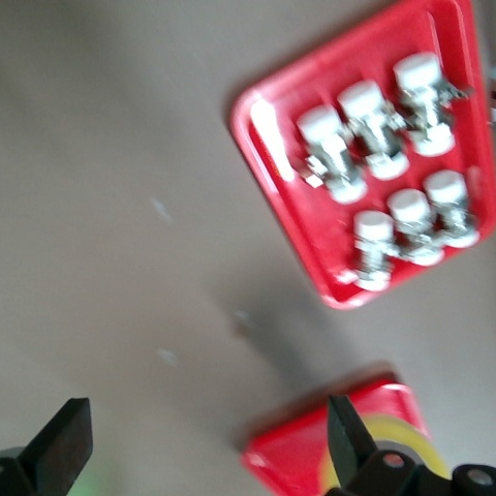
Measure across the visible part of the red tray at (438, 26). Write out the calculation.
Physical size ≈ 26.7 cm
Edge pixels: (275, 209), (486, 96)
Size in the image = √((486 - 275)² + (209 - 96)²) = 239 px
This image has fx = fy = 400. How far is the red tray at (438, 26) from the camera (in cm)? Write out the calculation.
Distance = focal length × physical size / size in the image = 400 × 26.7 / 239 = 44.7 cm
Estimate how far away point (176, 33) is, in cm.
38.3
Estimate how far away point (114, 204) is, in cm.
46.5
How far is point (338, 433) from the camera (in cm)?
13.2
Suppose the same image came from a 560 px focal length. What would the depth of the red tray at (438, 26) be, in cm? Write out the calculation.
Distance = focal length × physical size / size in the image = 560 × 26.7 / 239 = 62.6 cm
